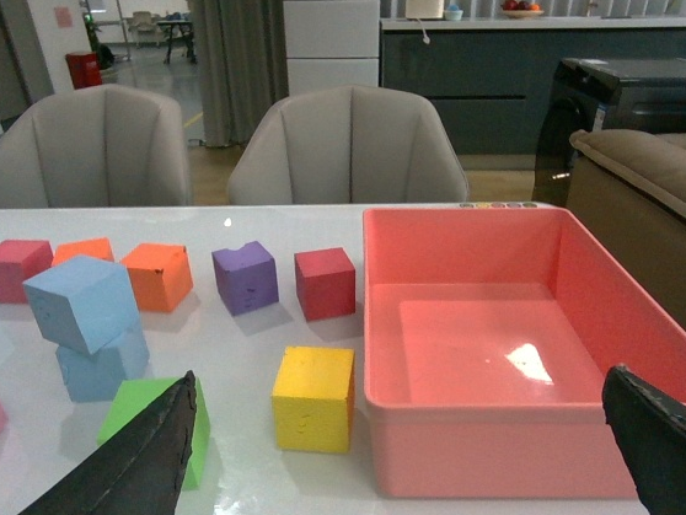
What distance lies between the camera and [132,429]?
7.9 centimetres

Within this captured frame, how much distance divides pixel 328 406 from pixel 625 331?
0.279 meters

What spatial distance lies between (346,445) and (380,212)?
290mm

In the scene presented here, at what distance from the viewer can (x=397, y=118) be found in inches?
40.37

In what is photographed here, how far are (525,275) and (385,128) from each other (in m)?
0.522

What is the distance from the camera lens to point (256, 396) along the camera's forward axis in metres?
0.461

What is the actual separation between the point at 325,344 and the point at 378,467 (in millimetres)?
195

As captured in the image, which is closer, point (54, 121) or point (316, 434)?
point (316, 434)

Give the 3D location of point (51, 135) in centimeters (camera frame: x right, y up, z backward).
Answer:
(-61.2, 25.5, -102.1)

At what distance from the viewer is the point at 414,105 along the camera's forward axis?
3.377 ft

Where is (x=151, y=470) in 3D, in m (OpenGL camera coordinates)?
(-0.032, -0.035, -0.079)

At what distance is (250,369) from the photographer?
19.57 inches

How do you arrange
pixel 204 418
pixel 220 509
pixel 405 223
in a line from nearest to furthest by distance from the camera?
pixel 220 509, pixel 204 418, pixel 405 223

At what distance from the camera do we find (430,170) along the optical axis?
99.7 centimetres

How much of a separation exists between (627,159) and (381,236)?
1.166 m

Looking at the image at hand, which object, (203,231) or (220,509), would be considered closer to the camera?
(220,509)

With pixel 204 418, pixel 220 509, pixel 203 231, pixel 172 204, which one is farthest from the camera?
pixel 172 204

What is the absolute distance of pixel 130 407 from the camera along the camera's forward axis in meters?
0.357

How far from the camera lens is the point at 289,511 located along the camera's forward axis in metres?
0.356

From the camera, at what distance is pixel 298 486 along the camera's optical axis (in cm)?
37.4

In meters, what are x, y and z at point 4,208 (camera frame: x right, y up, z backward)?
(-0.695, 0.101, -0.994)

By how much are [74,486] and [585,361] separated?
517 millimetres

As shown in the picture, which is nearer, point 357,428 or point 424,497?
point 424,497
